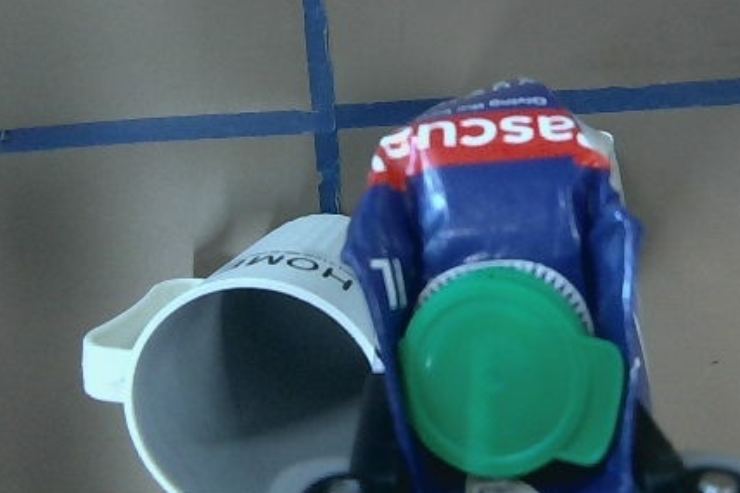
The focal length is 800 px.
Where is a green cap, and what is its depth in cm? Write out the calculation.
Position in the image: (512, 391)
Endpoints: (406, 387), (619, 353)
Size in pixels = √((619 − 406)² + (387 − 353)²) = 216 px
Actual size ≈ 3.5 cm
Depth = focal length × actual size / size in pixels = 800 × 3.5 / 216 = 13.0 cm
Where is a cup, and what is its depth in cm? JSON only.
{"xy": [236, 369], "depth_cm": 31.5}
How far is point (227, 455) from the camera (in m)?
0.275
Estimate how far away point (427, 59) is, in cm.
32.1
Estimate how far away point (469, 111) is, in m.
0.158
